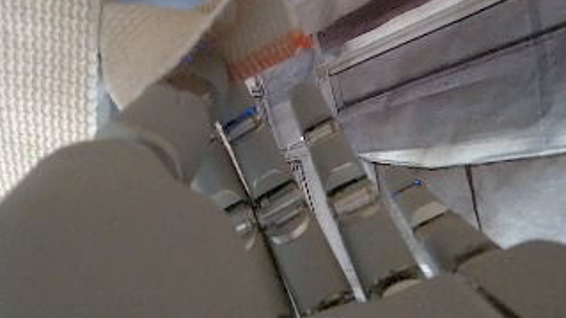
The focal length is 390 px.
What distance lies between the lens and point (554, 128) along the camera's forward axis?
46.3 cm

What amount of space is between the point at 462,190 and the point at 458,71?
0.145 m

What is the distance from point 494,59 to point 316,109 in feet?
1.460

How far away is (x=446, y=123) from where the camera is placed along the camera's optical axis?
0.560m

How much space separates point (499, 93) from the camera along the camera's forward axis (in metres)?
0.504

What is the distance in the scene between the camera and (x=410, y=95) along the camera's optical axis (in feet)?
1.945

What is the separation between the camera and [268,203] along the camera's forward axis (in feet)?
0.411

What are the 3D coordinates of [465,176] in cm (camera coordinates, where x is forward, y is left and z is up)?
(54.5, -24.4, -2.5)

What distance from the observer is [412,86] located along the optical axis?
588 mm

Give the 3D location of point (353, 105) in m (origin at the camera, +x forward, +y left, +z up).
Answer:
(0.658, -0.113, 0.076)

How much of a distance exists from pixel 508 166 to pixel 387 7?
25.3cm

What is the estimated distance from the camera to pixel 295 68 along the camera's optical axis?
73.2 cm

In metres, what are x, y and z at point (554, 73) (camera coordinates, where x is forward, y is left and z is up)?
(0.460, -0.296, 0.082)

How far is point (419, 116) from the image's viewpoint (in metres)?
0.587

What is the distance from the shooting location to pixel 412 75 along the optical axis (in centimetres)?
58.6
